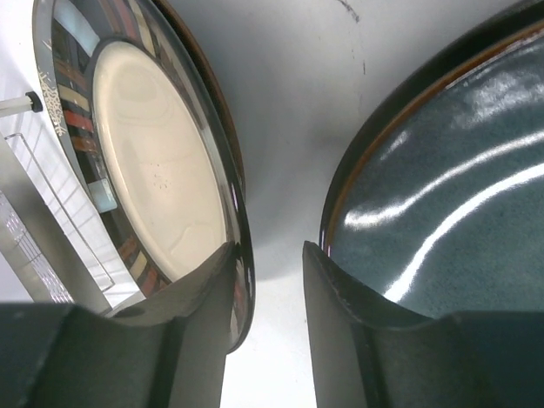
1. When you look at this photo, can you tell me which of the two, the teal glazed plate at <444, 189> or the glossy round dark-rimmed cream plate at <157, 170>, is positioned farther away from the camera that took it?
the glossy round dark-rimmed cream plate
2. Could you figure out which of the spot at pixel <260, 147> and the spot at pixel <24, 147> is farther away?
the spot at pixel <24, 147>
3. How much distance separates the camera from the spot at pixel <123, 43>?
18.6 centimeters
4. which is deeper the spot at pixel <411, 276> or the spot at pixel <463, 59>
the spot at pixel <411, 276>
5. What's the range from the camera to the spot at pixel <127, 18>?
16.6 centimeters
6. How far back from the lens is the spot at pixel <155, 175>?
24.2 centimeters
